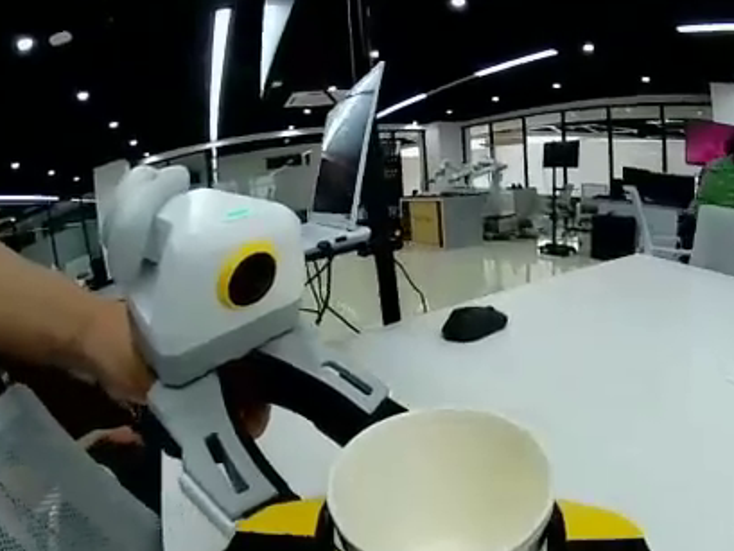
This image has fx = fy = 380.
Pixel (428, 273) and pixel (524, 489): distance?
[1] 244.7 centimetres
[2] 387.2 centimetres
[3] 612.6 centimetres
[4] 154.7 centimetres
[2]
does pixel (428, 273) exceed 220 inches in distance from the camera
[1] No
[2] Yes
[1]
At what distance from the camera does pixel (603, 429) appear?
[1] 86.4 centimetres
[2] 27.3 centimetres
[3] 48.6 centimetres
[2]
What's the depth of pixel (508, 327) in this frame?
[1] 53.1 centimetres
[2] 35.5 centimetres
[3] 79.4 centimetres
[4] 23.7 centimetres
[1]
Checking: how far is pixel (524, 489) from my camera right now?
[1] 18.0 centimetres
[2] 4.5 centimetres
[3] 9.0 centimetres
[3]
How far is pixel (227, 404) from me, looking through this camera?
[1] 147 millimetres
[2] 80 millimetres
[1]
